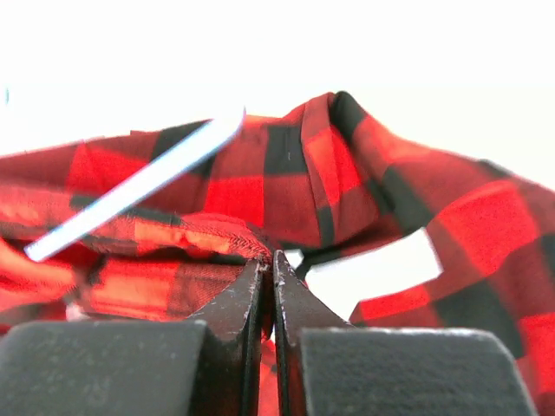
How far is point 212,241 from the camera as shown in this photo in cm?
15.5

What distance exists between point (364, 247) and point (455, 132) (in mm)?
97

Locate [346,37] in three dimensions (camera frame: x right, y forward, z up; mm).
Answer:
(59, 290, 149)

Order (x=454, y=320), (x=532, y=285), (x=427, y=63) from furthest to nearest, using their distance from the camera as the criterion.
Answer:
(x=427, y=63), (x=454, y=320), (x=532, y=285)

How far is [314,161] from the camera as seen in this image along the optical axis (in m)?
0.23

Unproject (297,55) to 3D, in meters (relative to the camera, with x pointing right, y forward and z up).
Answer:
(0.019, 0.326, 0.150)

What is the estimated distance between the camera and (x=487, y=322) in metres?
0.16

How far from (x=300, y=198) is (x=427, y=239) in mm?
85

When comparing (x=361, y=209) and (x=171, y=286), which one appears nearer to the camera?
(x=171, y=286)

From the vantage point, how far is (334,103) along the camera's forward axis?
0.23 m

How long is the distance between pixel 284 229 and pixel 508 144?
147 millimetres

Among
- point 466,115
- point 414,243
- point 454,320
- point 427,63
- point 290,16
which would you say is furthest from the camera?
point 290,16

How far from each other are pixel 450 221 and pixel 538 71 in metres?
0.11

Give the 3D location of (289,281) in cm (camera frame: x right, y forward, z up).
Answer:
(0.4, 10.7, -2.2)

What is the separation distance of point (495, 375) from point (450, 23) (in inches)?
10.54

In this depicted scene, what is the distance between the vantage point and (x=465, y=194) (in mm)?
174

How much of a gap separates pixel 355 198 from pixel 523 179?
0.09 meters

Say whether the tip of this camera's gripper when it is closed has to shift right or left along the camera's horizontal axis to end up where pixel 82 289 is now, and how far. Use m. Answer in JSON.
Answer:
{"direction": "left", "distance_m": 0.100}

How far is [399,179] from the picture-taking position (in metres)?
0.19

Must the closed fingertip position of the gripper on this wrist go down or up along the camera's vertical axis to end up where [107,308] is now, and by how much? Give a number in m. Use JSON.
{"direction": "down", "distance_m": 0.030}

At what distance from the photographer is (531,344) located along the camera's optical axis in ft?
0.48

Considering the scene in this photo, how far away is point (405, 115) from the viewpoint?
0.806 feet

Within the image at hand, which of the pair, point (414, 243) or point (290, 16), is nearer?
point (414, 243)

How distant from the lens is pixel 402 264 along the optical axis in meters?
0.20

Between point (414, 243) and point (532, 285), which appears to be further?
point (414, 243)

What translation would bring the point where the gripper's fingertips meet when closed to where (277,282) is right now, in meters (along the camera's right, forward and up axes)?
(0.004, -0.043, -0.002)

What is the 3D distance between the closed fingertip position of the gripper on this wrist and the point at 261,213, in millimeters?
90
